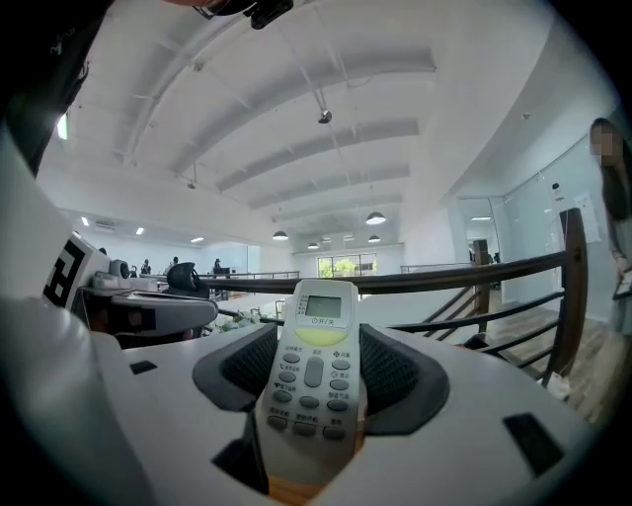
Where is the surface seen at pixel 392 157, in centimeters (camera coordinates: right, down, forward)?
(195.3, -250.3, 330.6)

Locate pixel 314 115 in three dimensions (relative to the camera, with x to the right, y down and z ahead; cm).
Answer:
(-6.5, -258.1, 221.9)

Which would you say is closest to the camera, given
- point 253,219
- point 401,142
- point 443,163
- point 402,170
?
point 443,163

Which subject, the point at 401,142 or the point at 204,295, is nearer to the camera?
the point at 204,295

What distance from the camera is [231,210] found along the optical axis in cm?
518.1

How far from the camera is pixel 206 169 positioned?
10.546 feet

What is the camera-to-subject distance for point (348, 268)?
19.892 feet

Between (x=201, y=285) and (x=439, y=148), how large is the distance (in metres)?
3.586

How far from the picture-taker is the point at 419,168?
9.695ft

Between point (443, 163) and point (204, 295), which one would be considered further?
point (443, 163)

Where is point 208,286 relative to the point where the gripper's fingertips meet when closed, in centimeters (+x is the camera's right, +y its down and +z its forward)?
(-63.0, 14.0, 64.6)

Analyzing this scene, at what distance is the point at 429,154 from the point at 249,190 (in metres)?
5.122

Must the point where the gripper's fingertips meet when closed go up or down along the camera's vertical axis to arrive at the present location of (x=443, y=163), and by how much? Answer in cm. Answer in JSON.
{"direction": "up", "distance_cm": 157.7}

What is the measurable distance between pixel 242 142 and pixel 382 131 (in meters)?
3.061

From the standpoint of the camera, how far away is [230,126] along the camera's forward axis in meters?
2.072

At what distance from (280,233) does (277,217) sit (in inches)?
64.21

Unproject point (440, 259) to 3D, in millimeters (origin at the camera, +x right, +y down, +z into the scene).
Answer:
(2943, 152, 3003)

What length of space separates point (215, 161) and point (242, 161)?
0.698 m

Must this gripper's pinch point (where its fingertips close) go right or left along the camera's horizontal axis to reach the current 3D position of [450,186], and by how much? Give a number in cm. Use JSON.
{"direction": "right", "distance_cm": 220.5}

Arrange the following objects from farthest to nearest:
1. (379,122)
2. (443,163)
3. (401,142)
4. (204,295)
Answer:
(401,142) > (379,122) > (443,163) > (204,295)

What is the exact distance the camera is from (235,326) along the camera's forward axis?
0.464 meters

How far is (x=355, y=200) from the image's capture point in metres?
5.356

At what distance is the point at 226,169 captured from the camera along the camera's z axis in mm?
3438

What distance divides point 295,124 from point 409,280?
3.343m

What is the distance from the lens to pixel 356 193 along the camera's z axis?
4.911 m

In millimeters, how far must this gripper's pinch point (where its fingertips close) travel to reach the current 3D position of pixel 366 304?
2131
